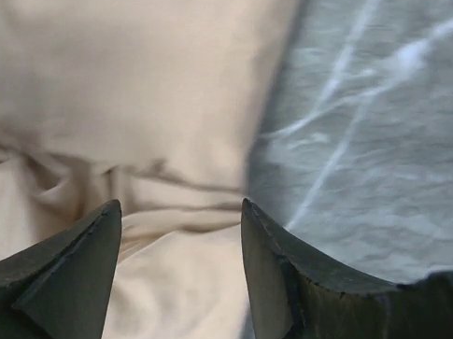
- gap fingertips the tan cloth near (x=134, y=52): 114 mm
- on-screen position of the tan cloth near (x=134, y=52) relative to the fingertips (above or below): above
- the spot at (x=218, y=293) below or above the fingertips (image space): below
